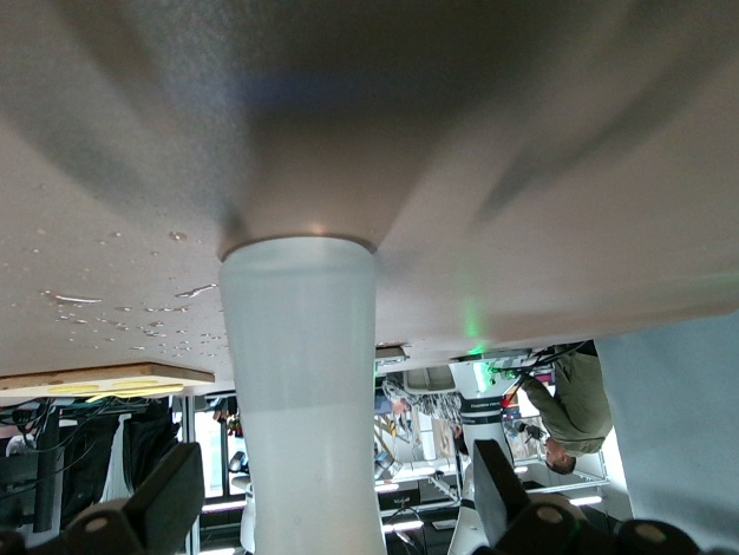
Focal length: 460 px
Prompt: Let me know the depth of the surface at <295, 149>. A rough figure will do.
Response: 5in.

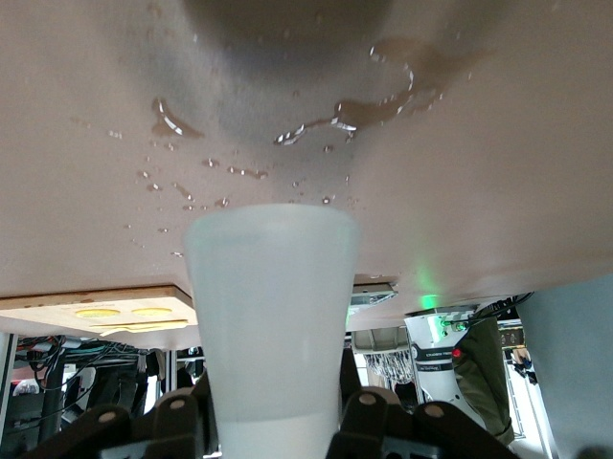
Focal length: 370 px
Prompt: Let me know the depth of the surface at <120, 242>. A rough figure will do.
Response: 13in.

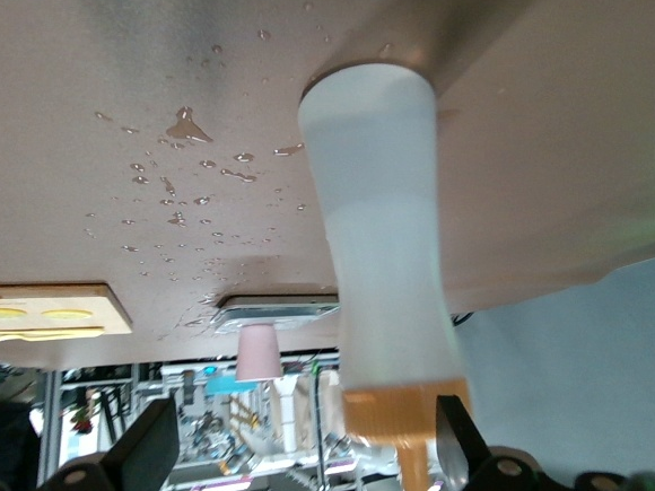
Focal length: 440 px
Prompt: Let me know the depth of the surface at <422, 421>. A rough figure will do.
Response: 6in.

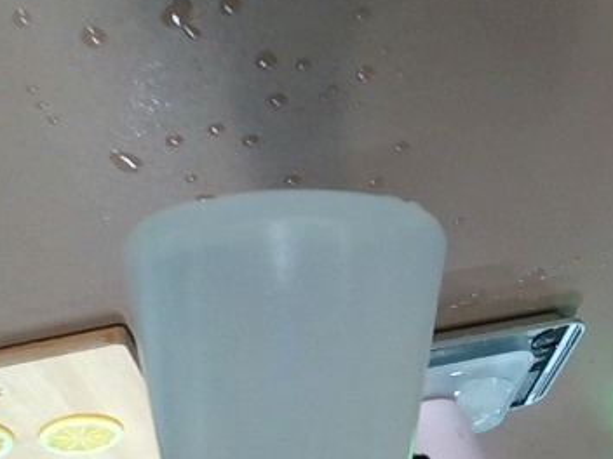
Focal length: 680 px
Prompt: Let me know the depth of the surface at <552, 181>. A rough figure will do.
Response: 17in.

